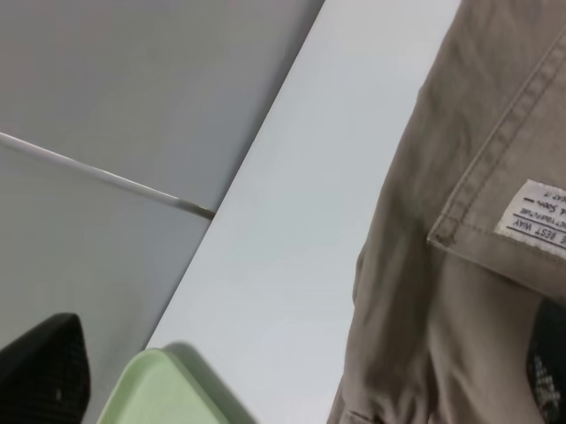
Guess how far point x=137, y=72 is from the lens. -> Approximately 12.1 in.
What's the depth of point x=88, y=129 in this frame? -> Roughly 12.1 in from the viewpoint.
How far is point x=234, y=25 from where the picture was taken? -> 12.9 in, roughly.
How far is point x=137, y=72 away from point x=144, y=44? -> Approximately 0.6 in.
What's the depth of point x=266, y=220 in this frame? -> The depth is 12.4 in.
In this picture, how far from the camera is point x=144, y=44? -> Looks like 11.9 in.
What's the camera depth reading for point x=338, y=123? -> The depth is 11.7 in.
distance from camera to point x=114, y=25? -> 11.3 in, roughly.
